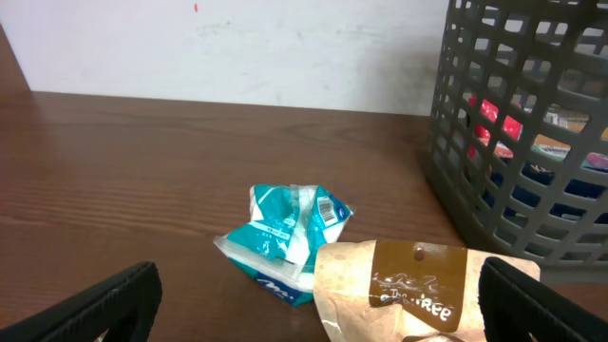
Determine whether the gripper is lined up with the snack packet at (300, 217) to a tolerance of 1 inch. Answer yes or no.
no
Move the end effector until it points at the brown packet at (395, 294) — how far in each direction, sideways and vertical (inches)?
right by 2.6 inches; down by 4.3 inches
What's the approach distance from the fingertips to the brown packet at (395, 294) (inches)?
~3.7 inches
Looking at this photo, what's the depth of the snack packet at (300, 217) (inches)?
~10.5 inches
